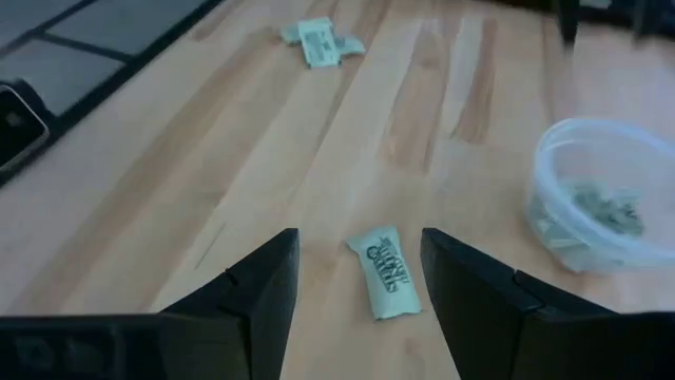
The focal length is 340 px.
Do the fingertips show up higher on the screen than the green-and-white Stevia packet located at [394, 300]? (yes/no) Yes
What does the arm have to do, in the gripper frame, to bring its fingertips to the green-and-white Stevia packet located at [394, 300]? Right: 2.3cm, down: 7.1cm, forward: 6.3cm
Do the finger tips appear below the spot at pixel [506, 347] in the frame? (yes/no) No
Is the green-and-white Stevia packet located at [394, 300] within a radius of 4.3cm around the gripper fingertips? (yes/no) No
